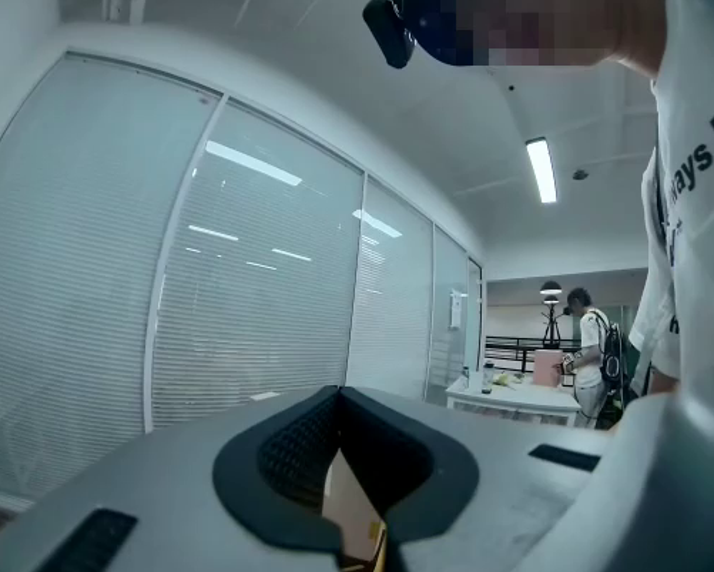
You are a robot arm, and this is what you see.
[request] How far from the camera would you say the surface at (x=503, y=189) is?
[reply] 313 cm.
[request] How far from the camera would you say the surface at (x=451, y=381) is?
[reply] 255 cm.
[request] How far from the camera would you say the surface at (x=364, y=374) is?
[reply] 147 cm.
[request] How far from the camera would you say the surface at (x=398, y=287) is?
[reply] 180 cm.
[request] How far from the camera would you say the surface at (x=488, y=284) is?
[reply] 399 cm.
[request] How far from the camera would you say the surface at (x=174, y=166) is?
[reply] 72 cm.
